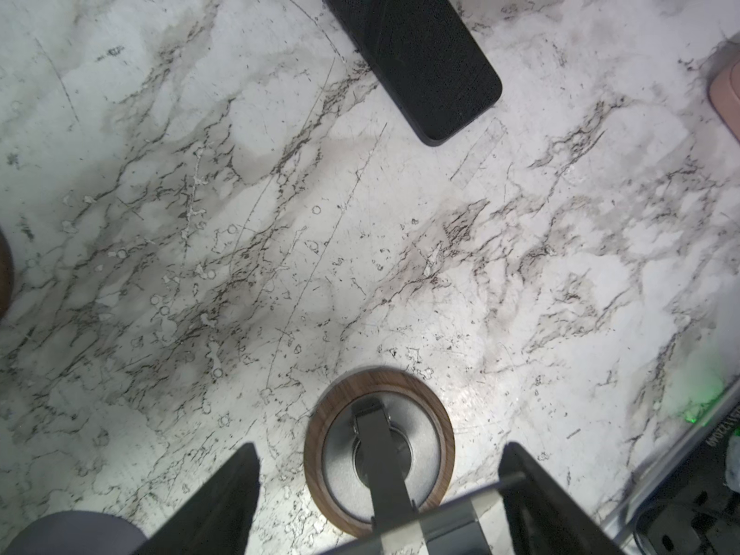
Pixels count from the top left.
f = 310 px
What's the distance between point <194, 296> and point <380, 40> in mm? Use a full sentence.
Measured point to point, point <194, 296> and point <380, 40> are 198 mm apart.
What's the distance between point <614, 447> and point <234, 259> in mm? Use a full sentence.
Measured point to point, point <614, 447> and point <234, 259> are 282 mm apart.
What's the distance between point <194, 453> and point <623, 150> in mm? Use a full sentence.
Measured point to point, point <194, 453> and point <623, 150> are 354 mm apart.
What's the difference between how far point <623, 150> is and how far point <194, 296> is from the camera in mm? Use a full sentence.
Taking point <194, 296> as the reference, point <623, 150> is farther away by 42 mm.
